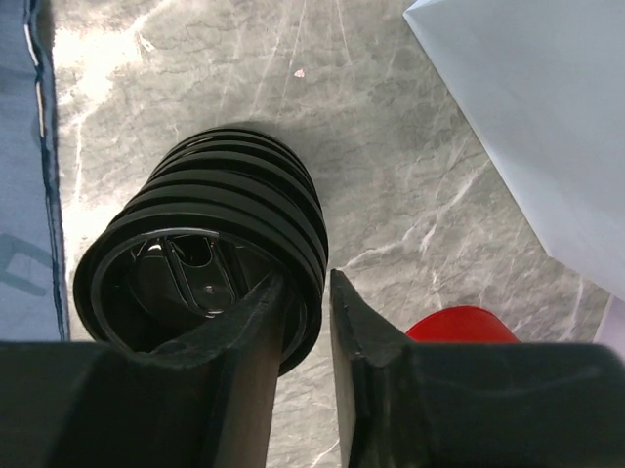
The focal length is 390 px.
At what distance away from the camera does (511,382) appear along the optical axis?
32 mm

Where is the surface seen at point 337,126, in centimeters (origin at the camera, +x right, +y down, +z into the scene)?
(1.0, -6.1, 22.2)

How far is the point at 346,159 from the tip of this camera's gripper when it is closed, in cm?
10.5

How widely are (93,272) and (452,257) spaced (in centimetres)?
22.7

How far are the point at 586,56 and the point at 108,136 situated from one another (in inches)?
8.38

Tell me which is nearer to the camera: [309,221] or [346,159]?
[309,221]

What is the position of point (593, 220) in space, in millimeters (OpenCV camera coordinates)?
(144, -6, 201)

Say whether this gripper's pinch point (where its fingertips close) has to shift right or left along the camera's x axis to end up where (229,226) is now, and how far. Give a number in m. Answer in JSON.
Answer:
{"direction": "left", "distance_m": 0.024}

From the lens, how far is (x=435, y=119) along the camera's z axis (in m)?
0.23

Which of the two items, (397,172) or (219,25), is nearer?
(219,25)

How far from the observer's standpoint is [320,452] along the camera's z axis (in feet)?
1.11

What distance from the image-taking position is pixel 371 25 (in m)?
0.20

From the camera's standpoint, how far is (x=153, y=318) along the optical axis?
0.536 feet

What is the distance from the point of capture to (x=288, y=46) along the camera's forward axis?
0.655 feet

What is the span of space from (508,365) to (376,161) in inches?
8.31

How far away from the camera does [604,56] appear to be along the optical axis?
121 millimetres

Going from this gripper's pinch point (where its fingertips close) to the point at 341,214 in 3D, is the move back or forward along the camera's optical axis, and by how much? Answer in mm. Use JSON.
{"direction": "forward", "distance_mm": 97}

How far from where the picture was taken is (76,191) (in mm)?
208

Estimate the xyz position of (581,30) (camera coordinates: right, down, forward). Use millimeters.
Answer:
(83, -64, 121)

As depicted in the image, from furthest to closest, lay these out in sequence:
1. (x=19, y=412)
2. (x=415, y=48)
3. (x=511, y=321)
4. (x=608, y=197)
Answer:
(x=511, y=321), (x=415, y=48), (x=608, y=197), (x=19, y=412)

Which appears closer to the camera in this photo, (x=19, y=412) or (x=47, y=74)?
(x=19, y=412)

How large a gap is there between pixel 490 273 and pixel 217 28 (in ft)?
0.81

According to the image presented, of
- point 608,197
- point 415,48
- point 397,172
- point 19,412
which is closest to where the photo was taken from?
point 19,412

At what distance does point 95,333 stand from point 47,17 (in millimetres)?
146

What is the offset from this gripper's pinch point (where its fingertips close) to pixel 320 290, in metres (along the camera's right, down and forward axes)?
(0.006, 0.003, -0.006)

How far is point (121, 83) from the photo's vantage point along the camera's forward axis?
0.19 meters
